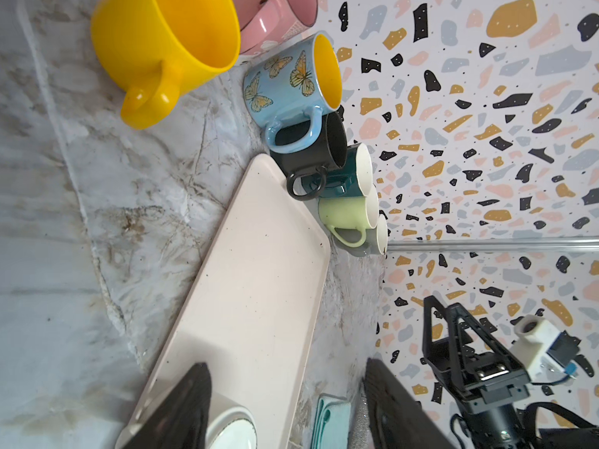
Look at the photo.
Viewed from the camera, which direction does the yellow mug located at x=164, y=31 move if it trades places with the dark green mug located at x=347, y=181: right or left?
right

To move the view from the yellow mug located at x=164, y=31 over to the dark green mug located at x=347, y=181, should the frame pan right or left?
right

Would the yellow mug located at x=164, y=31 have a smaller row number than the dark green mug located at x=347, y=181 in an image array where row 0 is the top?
yes

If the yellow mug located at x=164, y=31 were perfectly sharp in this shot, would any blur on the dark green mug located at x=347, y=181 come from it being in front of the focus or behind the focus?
behind the focus

